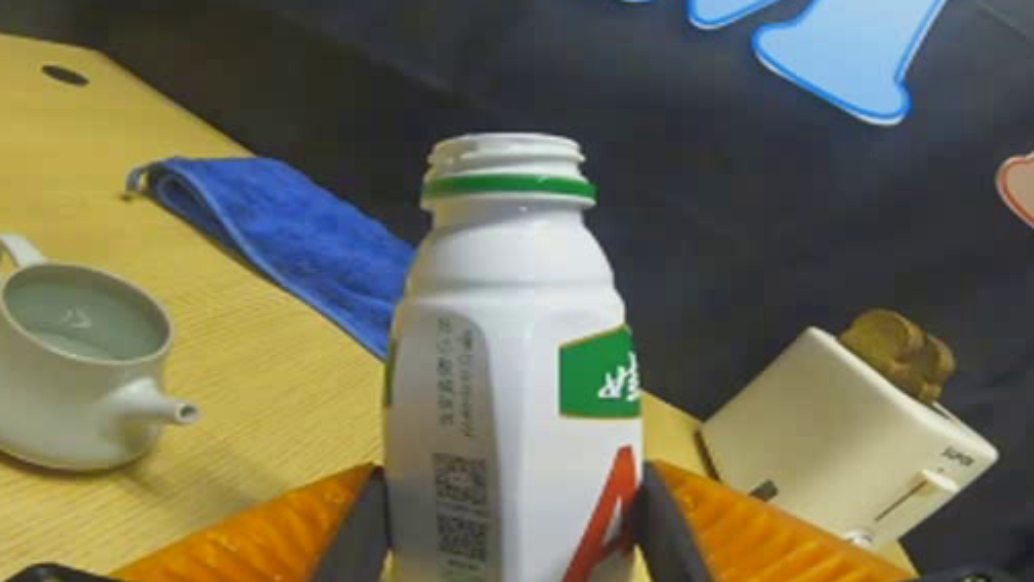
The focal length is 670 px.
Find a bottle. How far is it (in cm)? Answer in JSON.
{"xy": [519, 466], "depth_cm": 12.3}
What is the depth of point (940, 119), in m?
0.486
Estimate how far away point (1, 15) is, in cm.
67.8
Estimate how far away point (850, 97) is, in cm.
51.4
